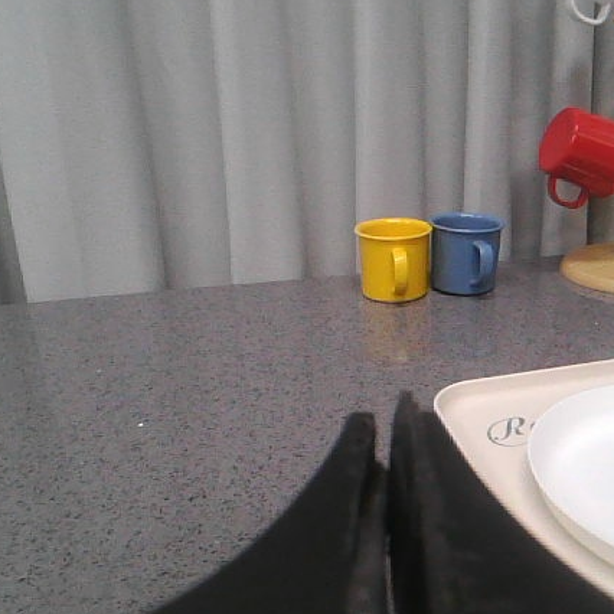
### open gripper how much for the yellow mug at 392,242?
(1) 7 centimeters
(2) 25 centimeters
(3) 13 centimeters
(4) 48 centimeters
1

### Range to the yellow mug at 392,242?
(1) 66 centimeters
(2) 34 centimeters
1

